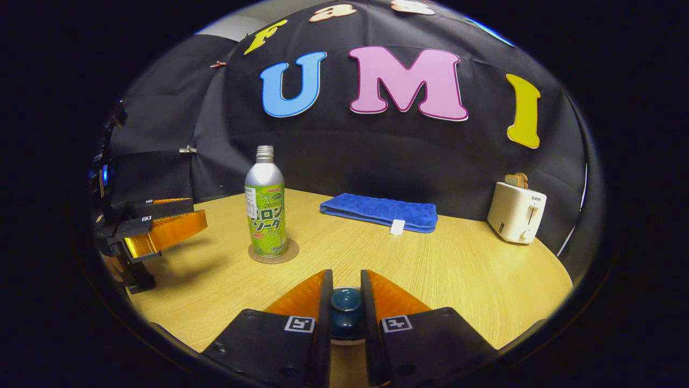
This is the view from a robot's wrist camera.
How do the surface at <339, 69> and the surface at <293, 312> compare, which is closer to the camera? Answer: the surface at <293, 312>
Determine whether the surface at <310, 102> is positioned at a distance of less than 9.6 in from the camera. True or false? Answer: false
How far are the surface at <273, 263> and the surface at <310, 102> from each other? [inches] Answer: 24.1 in
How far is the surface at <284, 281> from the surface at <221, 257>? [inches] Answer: 5.6 in
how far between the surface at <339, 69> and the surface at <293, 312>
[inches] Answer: 28.4 in
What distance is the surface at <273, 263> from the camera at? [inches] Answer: 10.1 in
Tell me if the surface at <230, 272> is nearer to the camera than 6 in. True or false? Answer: false
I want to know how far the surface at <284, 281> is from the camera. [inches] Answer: 8.6 in
